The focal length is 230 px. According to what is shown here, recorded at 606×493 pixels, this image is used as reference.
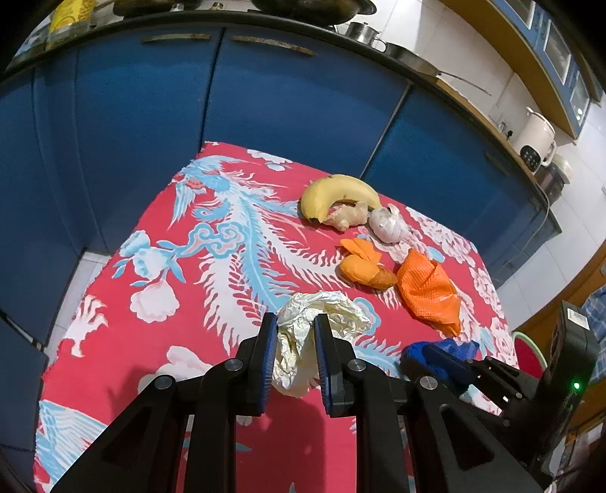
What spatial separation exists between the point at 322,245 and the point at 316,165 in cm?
31.6

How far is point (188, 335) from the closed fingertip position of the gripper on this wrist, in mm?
80

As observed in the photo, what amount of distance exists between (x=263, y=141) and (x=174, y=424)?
49.4 centimetres

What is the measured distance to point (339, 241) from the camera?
10.40 inches

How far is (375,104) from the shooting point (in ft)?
1.261

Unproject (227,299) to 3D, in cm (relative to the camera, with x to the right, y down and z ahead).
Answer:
(-5.5, 3.1, 17.5)

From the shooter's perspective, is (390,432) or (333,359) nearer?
(390,432)

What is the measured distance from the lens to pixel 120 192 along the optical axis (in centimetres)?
48.2

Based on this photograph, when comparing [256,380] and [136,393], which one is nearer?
[256,380]

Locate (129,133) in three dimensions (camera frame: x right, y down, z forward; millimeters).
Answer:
(-382, -284, 370)

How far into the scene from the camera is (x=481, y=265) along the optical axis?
377 millimetres

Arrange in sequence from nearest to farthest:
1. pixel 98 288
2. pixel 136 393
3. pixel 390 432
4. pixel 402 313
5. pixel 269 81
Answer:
1. pixel 390 432
2. pixel 136 393
3. pixel 98 288
4. pixel 402 313
5. pixel 269 81

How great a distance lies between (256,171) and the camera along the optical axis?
1.022 ft

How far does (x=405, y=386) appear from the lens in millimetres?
70

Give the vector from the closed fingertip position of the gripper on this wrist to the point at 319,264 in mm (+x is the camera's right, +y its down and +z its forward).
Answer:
(21, -29, 101)

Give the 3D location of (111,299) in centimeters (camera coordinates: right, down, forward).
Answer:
(-14.5, 3.1, 13.6)

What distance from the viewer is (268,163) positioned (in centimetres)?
33.8

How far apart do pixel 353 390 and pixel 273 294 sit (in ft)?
0.423

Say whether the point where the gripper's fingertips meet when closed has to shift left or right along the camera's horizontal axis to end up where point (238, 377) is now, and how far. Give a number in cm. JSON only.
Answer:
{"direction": "left", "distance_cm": 2.1}

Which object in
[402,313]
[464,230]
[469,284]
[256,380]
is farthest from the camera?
[464,230]

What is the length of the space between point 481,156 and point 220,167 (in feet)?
2.134

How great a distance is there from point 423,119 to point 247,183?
1.381ft

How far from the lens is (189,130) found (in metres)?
0.399

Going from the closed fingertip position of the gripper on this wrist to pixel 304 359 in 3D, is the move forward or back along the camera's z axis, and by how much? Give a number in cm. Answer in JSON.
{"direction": "back", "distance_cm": 2.2}

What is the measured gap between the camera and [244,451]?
0.106 meters

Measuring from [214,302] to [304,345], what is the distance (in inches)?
3.56

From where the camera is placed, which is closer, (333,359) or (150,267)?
(333,359)
